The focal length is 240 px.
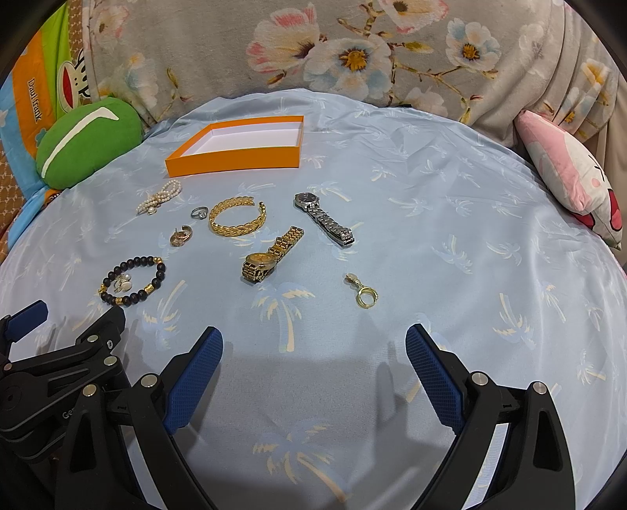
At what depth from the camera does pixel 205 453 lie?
3.49 inches

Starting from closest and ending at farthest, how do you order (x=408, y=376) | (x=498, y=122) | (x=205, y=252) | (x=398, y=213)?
(x=408, y=376) → (x=205, y=252) → (x=398, y=213) → (x=498, y=122)

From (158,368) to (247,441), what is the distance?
72mm

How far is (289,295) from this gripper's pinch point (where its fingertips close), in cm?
4.4

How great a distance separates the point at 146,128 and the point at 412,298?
0.82 metres

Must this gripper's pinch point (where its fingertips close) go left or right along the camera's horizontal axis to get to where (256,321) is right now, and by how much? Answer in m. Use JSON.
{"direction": "left", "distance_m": 0.039}

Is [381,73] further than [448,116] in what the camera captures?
No

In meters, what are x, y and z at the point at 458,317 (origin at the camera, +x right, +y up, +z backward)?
(0.103, -0.039, -0.149)

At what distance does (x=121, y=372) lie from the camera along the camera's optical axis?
0.07 metres

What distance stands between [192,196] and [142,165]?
23.7cm

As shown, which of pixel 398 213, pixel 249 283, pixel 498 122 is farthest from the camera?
pixel 498 122

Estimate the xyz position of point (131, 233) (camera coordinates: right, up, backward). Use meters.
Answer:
(-0.207, 0.034, -0.215)

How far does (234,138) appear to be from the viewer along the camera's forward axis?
16.68 inches

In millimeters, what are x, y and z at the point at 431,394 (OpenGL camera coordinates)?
(48, -53, -81)

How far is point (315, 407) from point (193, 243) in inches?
6.76

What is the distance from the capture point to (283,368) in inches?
5.06

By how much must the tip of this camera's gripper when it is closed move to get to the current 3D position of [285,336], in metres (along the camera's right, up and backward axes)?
(-0.020, -0.008, -0.014)

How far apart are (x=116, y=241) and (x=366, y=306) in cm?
26.7

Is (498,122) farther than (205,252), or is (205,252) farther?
(498,122)

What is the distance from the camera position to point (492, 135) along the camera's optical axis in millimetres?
480

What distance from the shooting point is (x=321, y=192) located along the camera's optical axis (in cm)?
26.6

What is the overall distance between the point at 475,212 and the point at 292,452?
0.31m

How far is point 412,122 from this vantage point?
438 mm

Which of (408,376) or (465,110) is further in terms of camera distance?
(465,110)

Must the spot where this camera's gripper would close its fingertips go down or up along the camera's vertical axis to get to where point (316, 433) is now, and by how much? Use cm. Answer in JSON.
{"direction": "down", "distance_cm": 5.0}

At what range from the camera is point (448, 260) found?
19.1 cm

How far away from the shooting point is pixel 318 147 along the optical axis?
373mm
